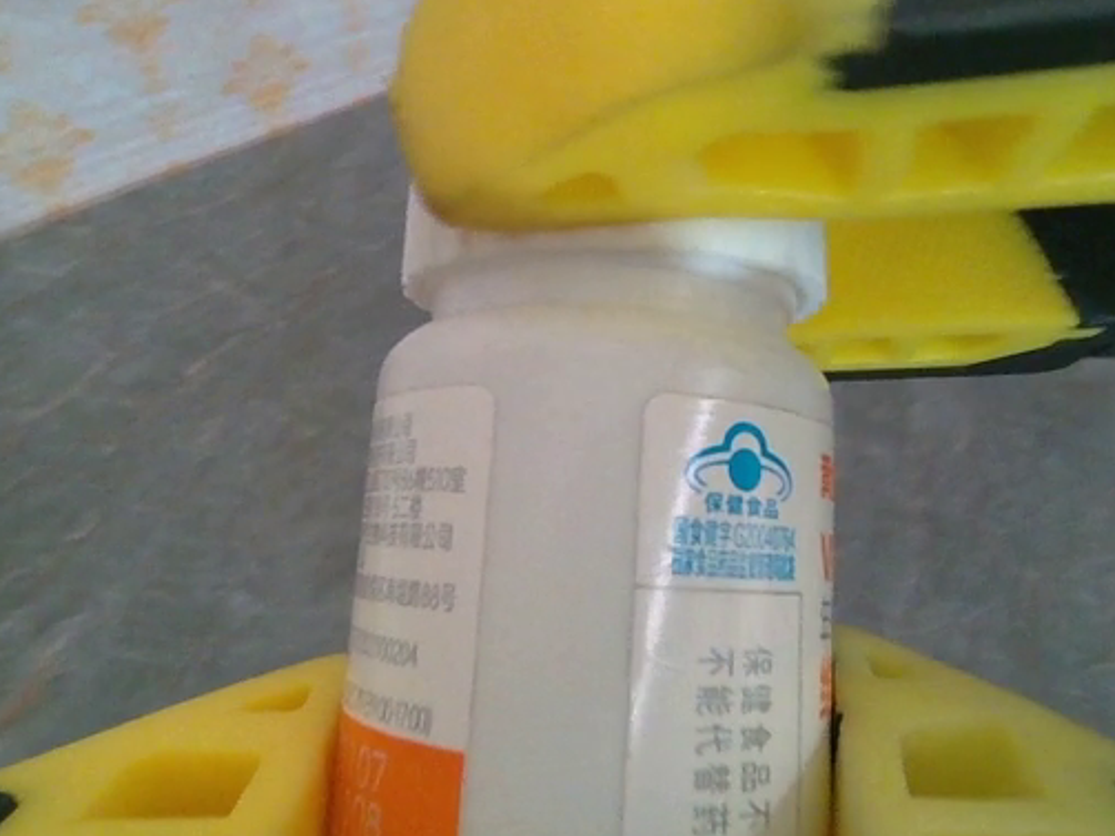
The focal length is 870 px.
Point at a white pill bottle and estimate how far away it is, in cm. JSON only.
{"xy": [586, 701], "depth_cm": 6.0}
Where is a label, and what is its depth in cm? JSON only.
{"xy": [728, 735], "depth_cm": 6.2}
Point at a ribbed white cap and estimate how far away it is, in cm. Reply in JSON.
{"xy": [783, 247], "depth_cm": 7.4}
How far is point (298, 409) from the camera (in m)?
0.40
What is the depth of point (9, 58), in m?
0.43
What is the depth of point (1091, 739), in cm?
6.5
